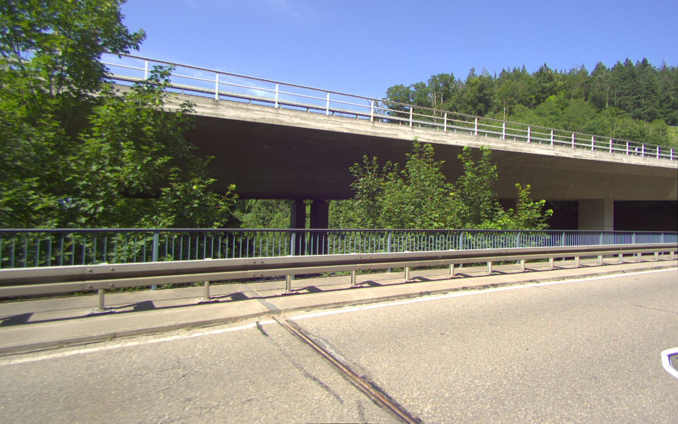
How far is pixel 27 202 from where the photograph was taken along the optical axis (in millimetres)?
6983

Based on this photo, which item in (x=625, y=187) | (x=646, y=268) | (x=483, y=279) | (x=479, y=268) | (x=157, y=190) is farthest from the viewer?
(x=625, y=187)

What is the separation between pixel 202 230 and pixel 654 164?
38.9 meters

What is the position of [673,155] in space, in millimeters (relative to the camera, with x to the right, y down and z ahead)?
(31602, -5368, 33144)

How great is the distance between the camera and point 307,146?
19149 mm

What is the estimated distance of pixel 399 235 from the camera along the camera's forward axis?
1017 centimetres

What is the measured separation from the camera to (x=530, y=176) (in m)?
28.8

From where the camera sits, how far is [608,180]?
111 feet

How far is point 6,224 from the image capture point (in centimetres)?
482

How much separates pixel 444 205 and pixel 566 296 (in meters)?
6.78

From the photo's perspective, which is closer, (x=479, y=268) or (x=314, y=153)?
(x=479, y=268)

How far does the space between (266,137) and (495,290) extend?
45.7ft

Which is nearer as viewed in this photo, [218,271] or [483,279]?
[218,271]

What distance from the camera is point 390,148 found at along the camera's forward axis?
21.0 m

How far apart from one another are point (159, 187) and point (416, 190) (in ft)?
25.1

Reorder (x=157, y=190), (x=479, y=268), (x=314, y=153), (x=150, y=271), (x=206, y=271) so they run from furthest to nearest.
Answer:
1. (x=314, y=153)
2. (x=479, y=268)
3. (x=157, y=190)
4. (x=206, y=271)
5. (x=150, y=271)

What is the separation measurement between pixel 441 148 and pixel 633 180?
1091 inches

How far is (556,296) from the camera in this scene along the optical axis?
638cm

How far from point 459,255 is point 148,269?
19.8 feet

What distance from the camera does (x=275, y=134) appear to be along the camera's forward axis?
1712 cm

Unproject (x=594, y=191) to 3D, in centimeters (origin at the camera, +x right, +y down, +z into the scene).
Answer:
(2462, -215, 3386)

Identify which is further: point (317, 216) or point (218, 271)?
point (317, 216)

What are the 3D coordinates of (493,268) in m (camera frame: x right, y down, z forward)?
(3.88, 1.33, 8.88)
